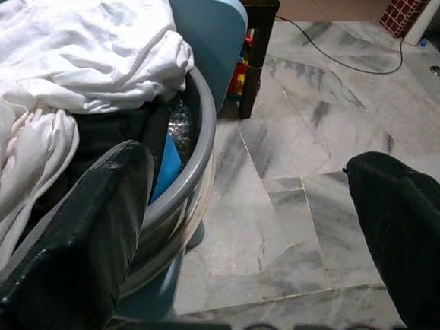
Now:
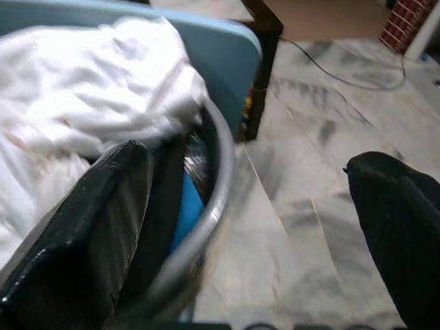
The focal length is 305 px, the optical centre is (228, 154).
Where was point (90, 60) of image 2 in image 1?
[77, 23]
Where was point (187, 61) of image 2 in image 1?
[174, 28]
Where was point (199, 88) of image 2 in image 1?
[184, 54]
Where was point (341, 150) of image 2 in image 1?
[333, 132]
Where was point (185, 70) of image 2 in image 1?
[171, 36]
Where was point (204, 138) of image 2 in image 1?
[189, 104]
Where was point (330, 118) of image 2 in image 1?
[325, 99]
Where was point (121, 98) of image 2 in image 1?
[106, 60]
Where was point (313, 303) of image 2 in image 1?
[296, 275]
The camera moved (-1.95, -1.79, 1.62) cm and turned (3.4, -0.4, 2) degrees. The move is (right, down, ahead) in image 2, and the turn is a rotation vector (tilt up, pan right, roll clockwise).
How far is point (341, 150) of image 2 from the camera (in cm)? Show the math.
Match in image 1: (333, 132)
Lens distortion: small
With the camera's turn undone = (333, 132) rotated by (-3.4, 0.4, -2) degrees = (335, 146)
Disparity in x = 335 − 341 = -6 px, too small to triangulate
Estimated depth ≈ 114.3 cm
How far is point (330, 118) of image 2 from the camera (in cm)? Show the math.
Match in image 1: (325, 99)
Lens distortion: small
With the camera's turn undone = (325, 99) rotated by (-3.4, 0.4, -2) degrees = (325, 114)
Disparity in x = 325 − 330 = -5 px, too small to triangulate
Estimated depth ≈ 125.5 cm
